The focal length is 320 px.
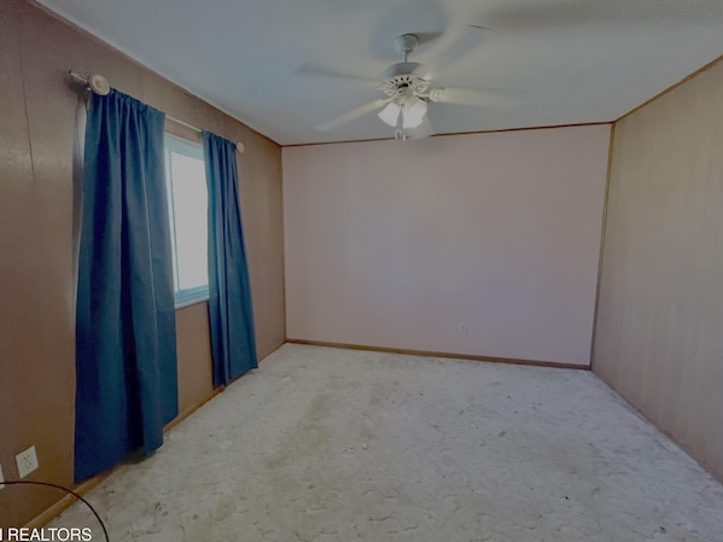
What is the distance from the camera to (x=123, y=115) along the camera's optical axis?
1.73 meters

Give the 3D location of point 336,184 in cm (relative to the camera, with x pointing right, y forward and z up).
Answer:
(-28, 358, 96)

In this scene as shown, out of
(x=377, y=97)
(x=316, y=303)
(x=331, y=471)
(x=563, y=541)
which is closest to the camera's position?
(x=563, y=541)

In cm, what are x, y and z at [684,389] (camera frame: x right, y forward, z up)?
(198, 203, -73)

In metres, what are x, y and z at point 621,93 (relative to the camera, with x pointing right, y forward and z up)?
(1.81, 2.31, 1.24)

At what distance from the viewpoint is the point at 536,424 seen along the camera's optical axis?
230 centimetres

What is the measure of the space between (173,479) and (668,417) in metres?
3.07

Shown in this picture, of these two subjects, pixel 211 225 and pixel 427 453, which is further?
pixel 211 225

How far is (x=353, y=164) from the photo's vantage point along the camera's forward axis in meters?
3.50

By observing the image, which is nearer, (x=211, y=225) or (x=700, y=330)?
(x=700, y=330)

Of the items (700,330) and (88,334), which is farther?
(700,330)

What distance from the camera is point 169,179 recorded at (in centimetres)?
221

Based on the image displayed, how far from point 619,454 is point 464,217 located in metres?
2.16

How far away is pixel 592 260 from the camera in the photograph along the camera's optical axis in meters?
3.08

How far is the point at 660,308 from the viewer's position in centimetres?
227

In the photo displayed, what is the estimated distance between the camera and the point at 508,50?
175 cm

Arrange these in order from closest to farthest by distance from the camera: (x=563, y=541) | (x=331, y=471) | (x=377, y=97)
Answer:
1. (x=563, y=541)
2. (x=331, y=471)
3. (x=377, y=97)

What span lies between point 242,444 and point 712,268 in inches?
116

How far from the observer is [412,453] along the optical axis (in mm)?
1987

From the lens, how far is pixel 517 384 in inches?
113

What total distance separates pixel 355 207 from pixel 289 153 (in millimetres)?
984

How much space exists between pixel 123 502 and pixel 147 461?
299 mm

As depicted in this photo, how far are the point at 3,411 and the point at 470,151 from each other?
3.61m
